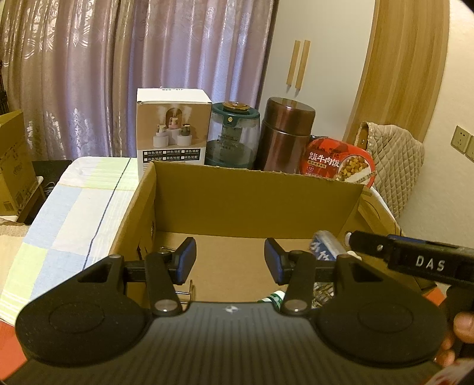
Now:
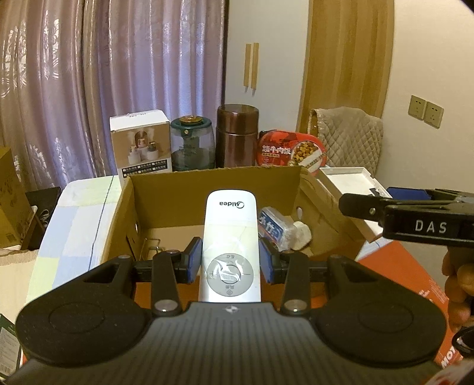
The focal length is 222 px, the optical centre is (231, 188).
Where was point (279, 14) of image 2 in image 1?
[337, 13]
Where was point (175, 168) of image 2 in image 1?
[208, 161]
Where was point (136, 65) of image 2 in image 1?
[172, 44]
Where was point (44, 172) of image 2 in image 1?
[58, 142]
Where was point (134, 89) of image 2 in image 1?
[166, 70]
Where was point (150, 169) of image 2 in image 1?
[178, 158]
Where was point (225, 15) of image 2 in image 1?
[273, 9]
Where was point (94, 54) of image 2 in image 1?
[129, 26]
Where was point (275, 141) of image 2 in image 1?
[324, 149]
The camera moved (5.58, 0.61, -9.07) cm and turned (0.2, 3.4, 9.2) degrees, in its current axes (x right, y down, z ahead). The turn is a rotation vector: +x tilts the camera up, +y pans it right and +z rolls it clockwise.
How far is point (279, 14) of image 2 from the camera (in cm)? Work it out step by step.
In image 1: (337, 13)
Lens distortion: too large to triangulate
Depth by eye ≈ 62.6 cm
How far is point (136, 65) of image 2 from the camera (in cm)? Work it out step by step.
In image 1: (172, 44)
Lens distortion: too large to triangulate
Depth by eye ≈ 108.6 cm
